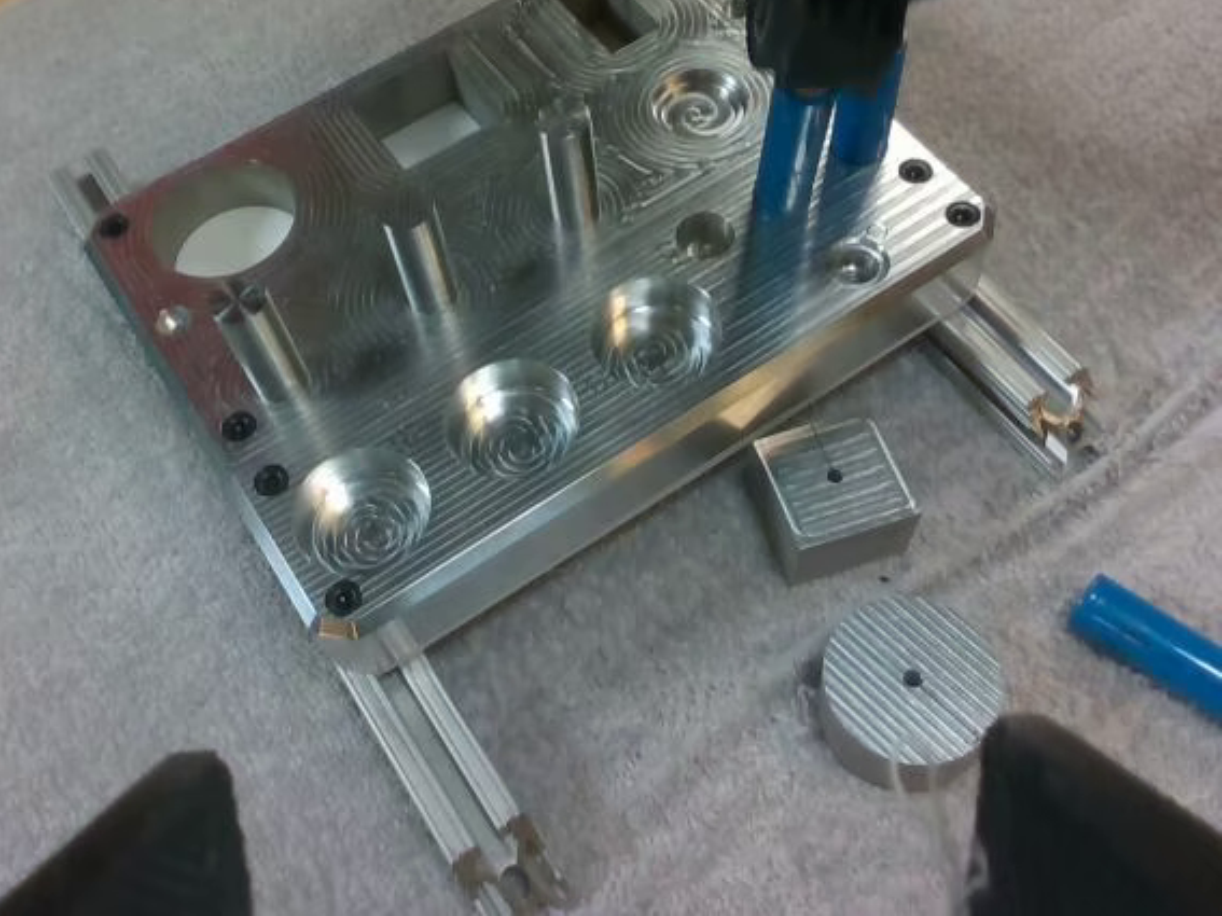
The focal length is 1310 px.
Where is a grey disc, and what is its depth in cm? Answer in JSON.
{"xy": [912, 690], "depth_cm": 36.9}
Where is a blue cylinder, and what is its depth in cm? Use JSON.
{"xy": [1108, 619], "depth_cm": 38.9}
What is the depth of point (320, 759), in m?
0.404
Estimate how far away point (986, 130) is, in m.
0.500
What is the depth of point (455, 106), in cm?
48.2
